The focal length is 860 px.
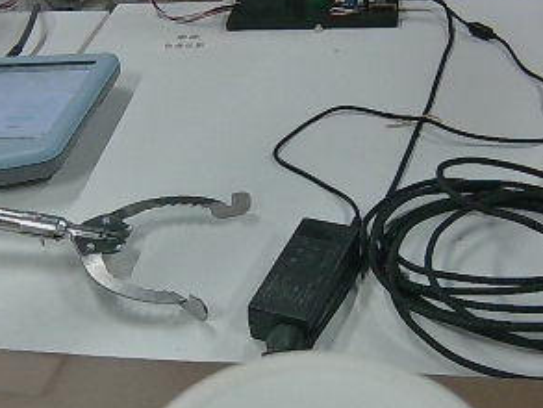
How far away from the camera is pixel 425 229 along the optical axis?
66.7 centimetres

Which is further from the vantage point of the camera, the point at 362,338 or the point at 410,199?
the point at 410,199

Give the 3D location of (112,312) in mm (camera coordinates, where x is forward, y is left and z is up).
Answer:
(620, 115, -79)

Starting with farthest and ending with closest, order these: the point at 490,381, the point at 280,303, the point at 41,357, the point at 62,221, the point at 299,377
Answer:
the point at 62,221, the point at 280,303, the point at 41,357, the point at 490,381, the point at 299,377

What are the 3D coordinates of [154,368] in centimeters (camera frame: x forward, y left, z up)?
(46.5, 6.3, -8.9)

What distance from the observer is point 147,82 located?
3.011 ft

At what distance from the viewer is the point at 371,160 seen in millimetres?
762

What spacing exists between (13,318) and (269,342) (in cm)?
19.8

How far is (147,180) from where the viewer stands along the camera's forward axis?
759 mm

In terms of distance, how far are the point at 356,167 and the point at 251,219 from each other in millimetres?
113

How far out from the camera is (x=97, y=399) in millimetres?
449

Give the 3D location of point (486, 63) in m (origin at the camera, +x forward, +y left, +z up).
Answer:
(0.895, -0.220, 0.144)

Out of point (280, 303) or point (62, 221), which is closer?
point (280, 303)

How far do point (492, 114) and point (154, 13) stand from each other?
0.462m

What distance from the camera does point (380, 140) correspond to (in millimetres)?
787

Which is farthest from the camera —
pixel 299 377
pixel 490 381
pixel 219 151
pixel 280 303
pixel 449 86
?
pixel 449 86

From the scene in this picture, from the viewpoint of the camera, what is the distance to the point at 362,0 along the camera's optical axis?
1.011m

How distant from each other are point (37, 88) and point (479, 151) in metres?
0.427

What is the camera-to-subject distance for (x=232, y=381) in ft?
0.468

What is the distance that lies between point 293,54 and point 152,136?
0.208m

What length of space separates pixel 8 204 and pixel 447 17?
1.747ft

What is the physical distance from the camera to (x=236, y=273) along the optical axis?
0.647 m

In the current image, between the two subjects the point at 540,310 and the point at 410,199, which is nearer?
the point at 540,310
